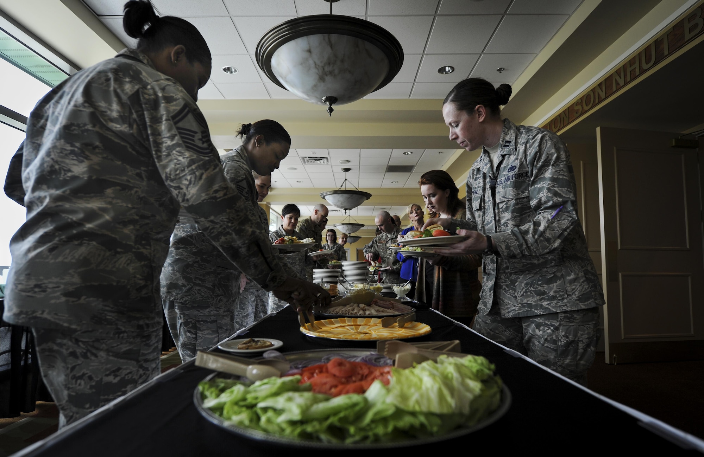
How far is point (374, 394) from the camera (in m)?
0.390
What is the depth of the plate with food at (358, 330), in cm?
106.6
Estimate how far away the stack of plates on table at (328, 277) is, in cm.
270.3
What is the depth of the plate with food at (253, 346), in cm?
84.5
